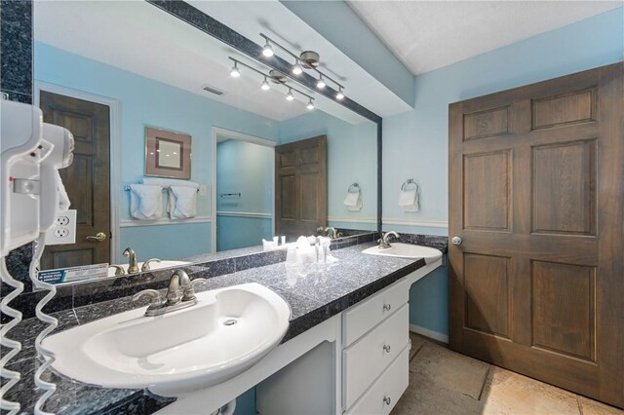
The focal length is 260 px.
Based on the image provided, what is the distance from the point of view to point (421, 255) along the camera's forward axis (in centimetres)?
189

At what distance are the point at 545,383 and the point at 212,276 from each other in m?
2.16

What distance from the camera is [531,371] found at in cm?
168

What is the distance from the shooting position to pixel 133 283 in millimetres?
959

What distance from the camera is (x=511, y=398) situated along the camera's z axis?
152 centimetres

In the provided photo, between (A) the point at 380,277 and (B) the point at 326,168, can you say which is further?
(B) the point at 326,168

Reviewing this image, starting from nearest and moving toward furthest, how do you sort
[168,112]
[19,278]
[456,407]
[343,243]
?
1. [19,278]
2. [168,112]
3. [456,407]
4. [343,243]

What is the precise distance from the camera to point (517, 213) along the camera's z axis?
5.63ft

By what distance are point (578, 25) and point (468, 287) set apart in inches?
72.2

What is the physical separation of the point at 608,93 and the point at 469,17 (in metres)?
0.88

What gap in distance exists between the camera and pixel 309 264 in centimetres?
146

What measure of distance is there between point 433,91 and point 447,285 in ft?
5.32

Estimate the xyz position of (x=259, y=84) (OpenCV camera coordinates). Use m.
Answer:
(-0.31, -0.73, 1.51)

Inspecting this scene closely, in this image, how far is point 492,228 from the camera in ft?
5.94

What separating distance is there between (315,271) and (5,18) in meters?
1.38

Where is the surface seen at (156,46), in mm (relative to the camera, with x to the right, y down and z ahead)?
(-662, -687, 1091)

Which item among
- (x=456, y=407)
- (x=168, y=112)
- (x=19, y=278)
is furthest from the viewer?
(x=456, y=407)

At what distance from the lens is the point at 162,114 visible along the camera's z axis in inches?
44.1

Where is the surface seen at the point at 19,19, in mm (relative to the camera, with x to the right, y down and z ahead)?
(-851, -547, 747)

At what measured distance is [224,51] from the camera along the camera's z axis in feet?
4.15

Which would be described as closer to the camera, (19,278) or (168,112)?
(19,278)

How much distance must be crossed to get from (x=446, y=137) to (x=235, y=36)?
5.57ft

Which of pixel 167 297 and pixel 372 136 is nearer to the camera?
pixel 167 297
